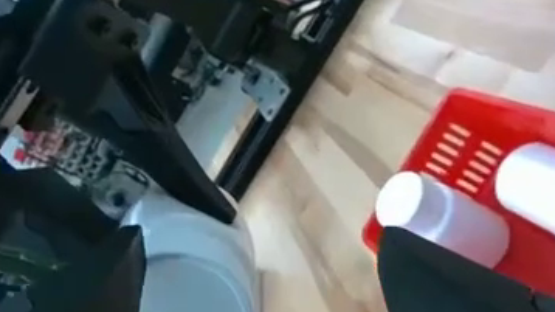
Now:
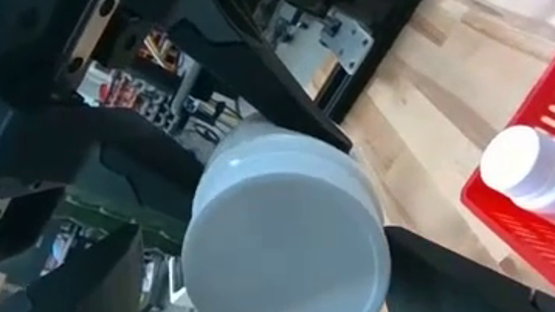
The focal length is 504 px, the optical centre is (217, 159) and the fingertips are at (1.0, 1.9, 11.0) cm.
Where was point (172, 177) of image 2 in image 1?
[85, 235]
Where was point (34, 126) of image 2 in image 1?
out of view
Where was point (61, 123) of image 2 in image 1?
out of view
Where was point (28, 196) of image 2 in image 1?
out of view
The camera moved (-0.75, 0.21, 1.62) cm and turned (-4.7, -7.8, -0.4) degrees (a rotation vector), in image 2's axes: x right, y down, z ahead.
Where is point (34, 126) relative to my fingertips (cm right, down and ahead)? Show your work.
In image 1: out of view, so can't triangulate
Depth ≈ 13.4 cm
Right of the camera = (x − centre x) × depth ÷ focal length = (34 − 217) × 13.4 ÷ 504 = -4.9 cm
Down from the camera = (y − centre y) × depth ÷ focal length = (126 − 159) × 13.4 ÷ 504 = -0.9 cm
Offset = (right, down, depth) − fingertips = (-4.9, -0.9, 13.4) − (1.0, 1.9, 11.0) = (-5.9, -2.8, 2.4) cm
If I closed now, would that point be between the fingertips? no
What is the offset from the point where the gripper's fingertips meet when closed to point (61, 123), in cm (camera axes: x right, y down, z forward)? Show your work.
In image 1: out of view, so can't triangulate
Depth ≈ 13.8 cm
Right of the camera = (x − centre x) × depth ÷ focal length = (61 − 217) × 13.8 ÷ 504 = -4.3 cm
Down from the camera = (y − centre y) × depth ÷ focal length = (123 − 159) × 13.8 ÷ 504 = -1.0 cm
Offset = (right, down, depth) − fingertips = (-4.3, -1.0, 13.8) − (1.0, 1.9, 11.0) = (-5.3, -2.9, 2.8) cm
If I closed now, would that point be between the fingertips? no
